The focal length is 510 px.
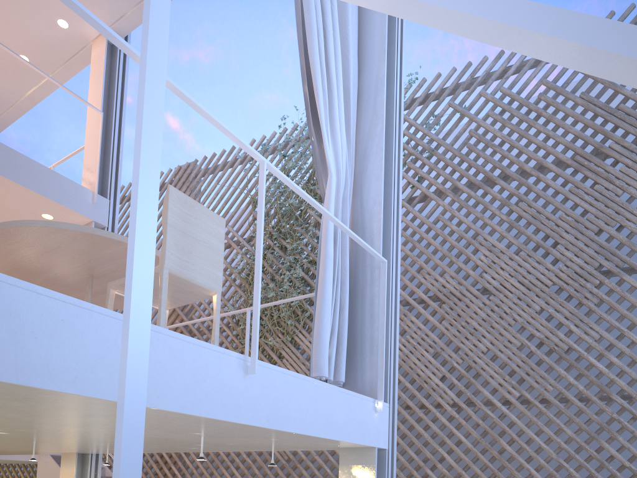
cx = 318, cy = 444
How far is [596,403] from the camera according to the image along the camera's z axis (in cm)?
305

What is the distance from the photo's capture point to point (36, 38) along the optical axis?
3.10 m

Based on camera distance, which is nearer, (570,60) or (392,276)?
(570,60)

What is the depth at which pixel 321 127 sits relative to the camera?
1734 millimetres

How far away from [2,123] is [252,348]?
13.4 feet

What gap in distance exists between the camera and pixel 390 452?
1.86 metres

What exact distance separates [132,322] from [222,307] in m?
4.30

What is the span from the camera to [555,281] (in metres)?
3.22

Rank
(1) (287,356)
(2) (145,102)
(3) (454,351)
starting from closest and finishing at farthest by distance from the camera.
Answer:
(2) (145,102), (3) (454,351), (1) (287,356)

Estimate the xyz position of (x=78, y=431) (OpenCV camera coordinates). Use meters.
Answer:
(-0.73, -0.04, 1.56)

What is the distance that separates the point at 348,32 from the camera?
6.10 feet

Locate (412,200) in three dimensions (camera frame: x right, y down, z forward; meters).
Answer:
(0.71, -1.83, 3.84)

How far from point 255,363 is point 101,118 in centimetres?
266

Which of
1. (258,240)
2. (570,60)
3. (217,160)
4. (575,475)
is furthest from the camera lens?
(217,160)

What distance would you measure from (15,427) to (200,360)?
768mm

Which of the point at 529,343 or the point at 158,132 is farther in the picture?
the point at 529,343

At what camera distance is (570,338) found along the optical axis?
4.22 m

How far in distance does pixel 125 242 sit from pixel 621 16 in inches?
147

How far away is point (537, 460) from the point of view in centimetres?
317

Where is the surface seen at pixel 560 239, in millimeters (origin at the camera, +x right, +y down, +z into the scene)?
(1522, -1290, 3223)

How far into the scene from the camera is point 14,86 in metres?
3.48

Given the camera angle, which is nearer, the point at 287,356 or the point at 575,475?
the point at 575,475

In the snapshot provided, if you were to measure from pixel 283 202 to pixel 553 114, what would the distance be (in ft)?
6.54
